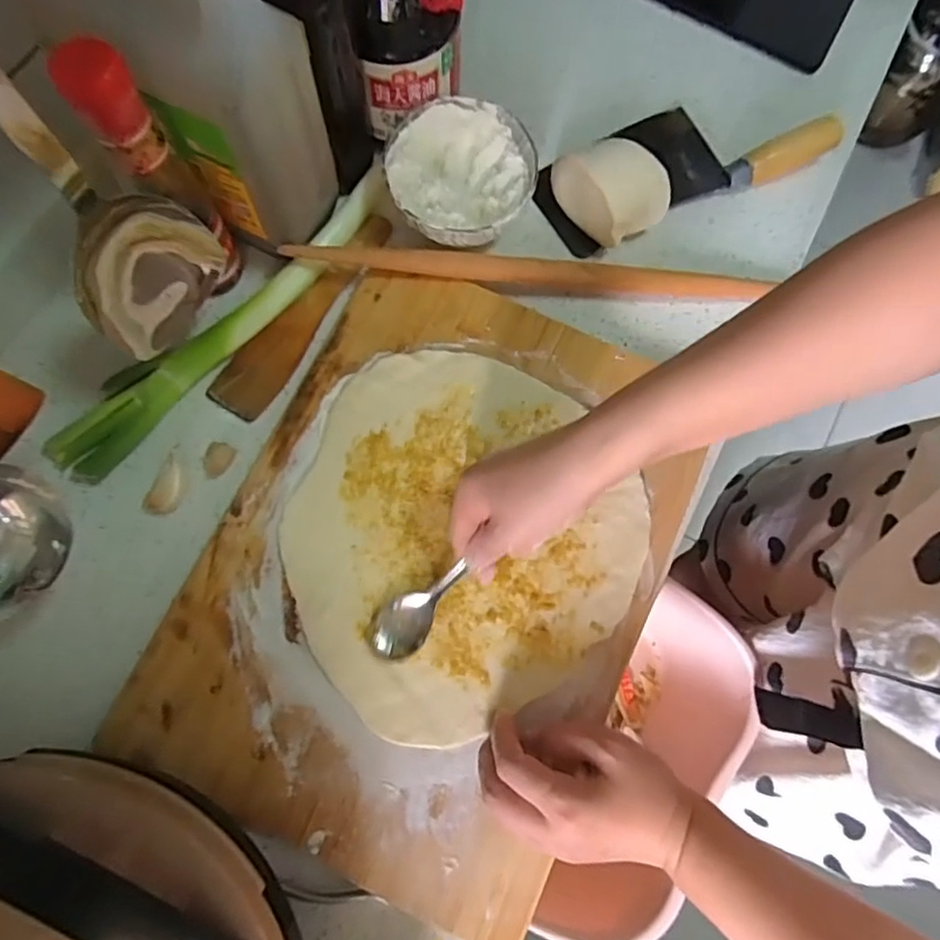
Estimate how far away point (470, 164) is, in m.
0.461
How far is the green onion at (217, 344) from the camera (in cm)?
46.4
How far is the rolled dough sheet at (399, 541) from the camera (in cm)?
43.6
